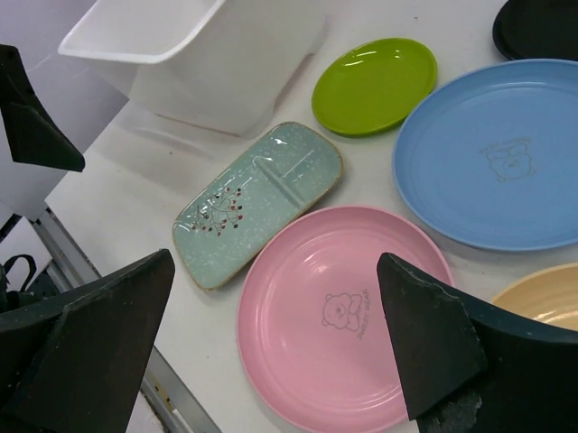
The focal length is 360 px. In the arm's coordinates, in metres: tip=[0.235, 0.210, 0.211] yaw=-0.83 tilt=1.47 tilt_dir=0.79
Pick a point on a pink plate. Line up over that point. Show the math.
Pink plate: pixel (339, 310)
Spot straight below the gripper: (380, 353)
Gap right in the picture ≈ -0.032 m
Gap up in the picture ≈ 0.040 m
Picture right, in the arm's axes = (cos(yaw), sin(yaw)) = (cos(-0.83), sin(-0.83)) = (0.675, -0.738)
Picture up, in the arm's axes = (-sin(yaw), cos(yaw)) = (0.738, 0.675)
Move = gap right * picture right + gap up * picture up = -0.032 * (0.675, -0.738) + 0.040 * (0.738, 0.675) = (0.008, 0.051) m
New position = tip + move = (0.235, 0.210) + (0.008, 0.051) = (0.243, 0.261) m
Distance to move = sqrt(0.008^2 + 0.051^2) = 0.052 m
Lined up before moving (within 0.02 m)? 0.052 >= 0.02, so no
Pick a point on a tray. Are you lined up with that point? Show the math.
Tray: pixel (257, 198)
Spot straight below the gripper: (380, 353)
Gap right in the picture ≈ -0.125 m
Gap up in the picture ≈ 0.191 m
Picture right, in the arm's axes = (cos(yaw), sin(yaw)) = (cos(-0.83), sin(-0.83)) = (0.675, -0.738)
Picture up, in the arm's axes = (-sin(yaw), cos(yaw)) = (0.738, 0.675)
Move = gap right * picture right + gap up * picture up = -0.125 * (0.675, -0.738) + 0.191 * (0.738, 0.675) = (0.057, 0.221) m
New position = tip + move = (0.235, 0.210) + (0.057, 0.221) = (0.292, 0.431) m
Distance to move = sqrt(0.057^2 + 0.221^2) = 0.228 m
Lined up (within 0.02 m)? 0.228 >= 0.02, so no
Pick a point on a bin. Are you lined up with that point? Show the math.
Bin: pixel (190, 53)
Spot straight below the gripper: (380, 353)
Gap right in the picture ≈ -0.119 m
Gap up in the picture ≈ 0.267 m
Picture right, in the arm's axes = (cos(yaw), sin(yaw)) = (cos(-0.83), sin(-0.83)) = (0.675, -0.738)
Picture up, in the arm's axes = (-sin(yaw), cos(yaw)) = (0.738, 0.675)
Move = gap right * picture right + gap up * picture up = -0.119 * (0.675, -0.738) + 0.267 * (0.738, 0.675) = (0.117, 0.268) m
New position = tip + move = (0.235, 0.210) + (0.117, 0.268) = (0.352, 0.478) m
Distance to move = sqrt(0.117^2 + 0.268^2) = 0.292 m
Lined up (within 0.02 m)? 0.292 >= 0.02, so no
